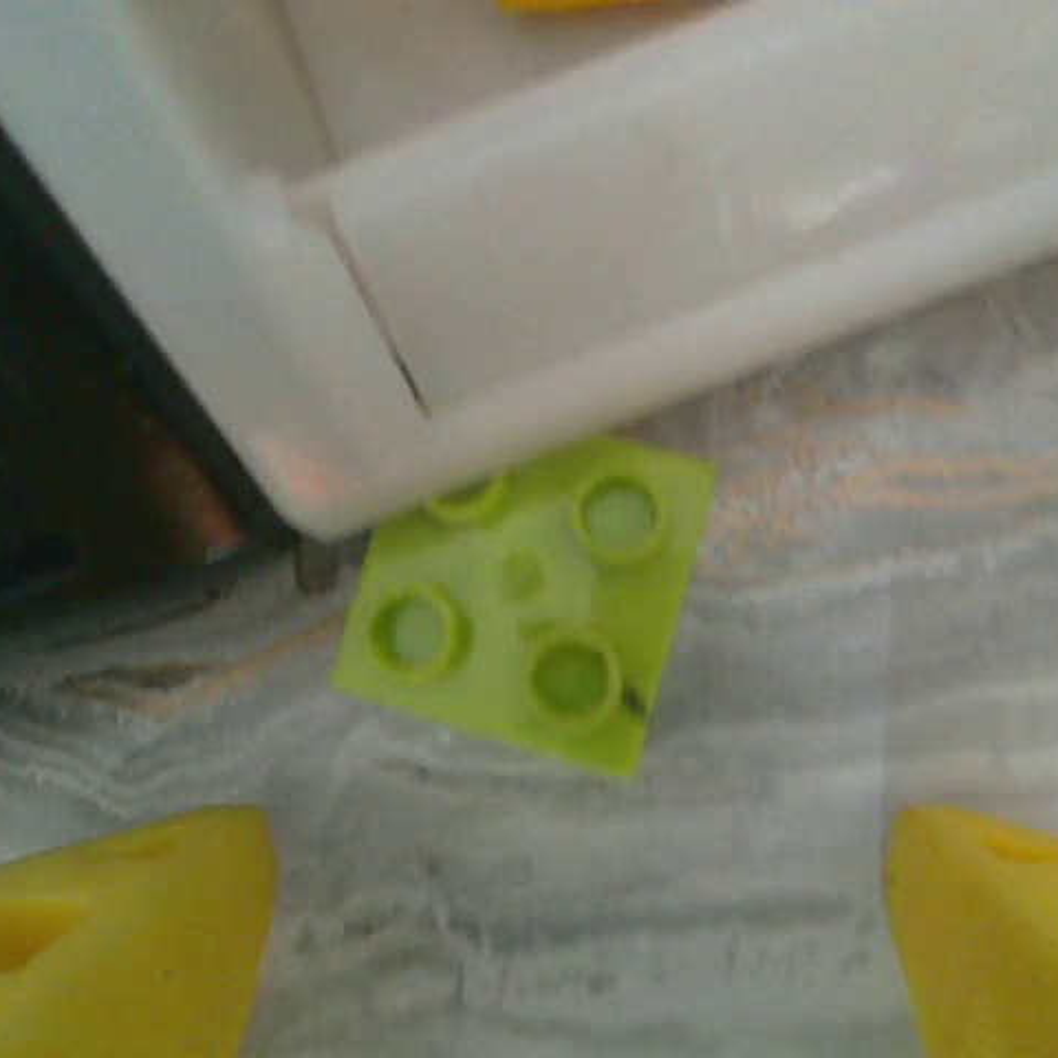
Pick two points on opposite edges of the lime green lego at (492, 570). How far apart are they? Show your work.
True size ≈ 3.1 cm
Opposite edges: (373, 537), (676, 623)
Apparent size = √((676 − 373)² + (623 − 537)²) = 315 px
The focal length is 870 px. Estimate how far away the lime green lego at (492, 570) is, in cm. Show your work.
Depth = focal length × true size ÷ apparent size = 870 × 3.1 ÷ 315 = 8.6 cm
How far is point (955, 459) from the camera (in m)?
0.101
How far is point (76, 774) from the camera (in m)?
0.106
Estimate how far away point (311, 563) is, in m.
0.107
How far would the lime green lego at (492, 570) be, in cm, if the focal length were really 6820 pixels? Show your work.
Depth = focal length × true size ÷ apparent size = 6820 × 3.1 ÷ 315 = 67.1 cm
